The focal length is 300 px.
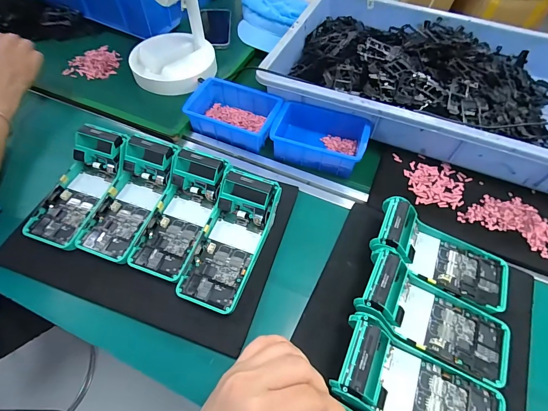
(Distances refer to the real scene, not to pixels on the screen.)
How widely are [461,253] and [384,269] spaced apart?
147mm

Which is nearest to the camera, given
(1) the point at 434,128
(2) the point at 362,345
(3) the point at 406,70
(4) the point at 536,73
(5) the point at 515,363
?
(2) the point at 362,345

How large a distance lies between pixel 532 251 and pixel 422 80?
1.006ft

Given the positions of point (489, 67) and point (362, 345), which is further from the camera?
point (489, 67)

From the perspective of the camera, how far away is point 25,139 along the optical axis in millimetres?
467

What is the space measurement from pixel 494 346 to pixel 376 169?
278 mm

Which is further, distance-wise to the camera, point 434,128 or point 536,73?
point 536,73

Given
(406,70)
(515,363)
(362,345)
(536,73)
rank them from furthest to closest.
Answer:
(536,73)
(406,70)
(515,363)
(362,345)

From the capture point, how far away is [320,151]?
0.468 metres

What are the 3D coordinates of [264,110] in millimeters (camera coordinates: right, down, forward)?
(-16, -166, 535)

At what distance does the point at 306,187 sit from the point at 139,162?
0.794ft

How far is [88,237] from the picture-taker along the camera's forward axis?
0.388m

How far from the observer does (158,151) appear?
0.407 metres

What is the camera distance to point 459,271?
38.7 cm

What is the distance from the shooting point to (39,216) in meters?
0.398

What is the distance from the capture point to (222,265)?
1.243 feet

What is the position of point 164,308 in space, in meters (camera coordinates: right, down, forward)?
(-0.127, 0.120, 0.355)

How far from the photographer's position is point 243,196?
428 mm

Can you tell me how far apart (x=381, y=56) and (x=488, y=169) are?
259 mm

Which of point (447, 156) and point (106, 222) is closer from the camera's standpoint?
point (106, 222)

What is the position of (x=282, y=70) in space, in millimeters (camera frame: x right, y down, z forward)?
(16, -253, 574)

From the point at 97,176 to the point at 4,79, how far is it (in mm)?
215

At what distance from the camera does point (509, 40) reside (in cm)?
59.0
